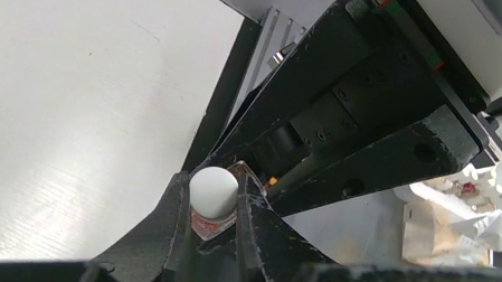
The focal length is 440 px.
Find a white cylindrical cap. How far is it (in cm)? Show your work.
Pixel: (212, 186)
Opposite edges: (213, 167), (213, 221)
Apparent size = 221 - 167 = 54 px
Real size ≈ 1.7 cm
Distance from the camera = focal length × real size / apparent size = 440 × 1.7 / 54 = 13.9 cm
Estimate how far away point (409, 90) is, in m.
0.160
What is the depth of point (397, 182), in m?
0.165
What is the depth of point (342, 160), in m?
0.175
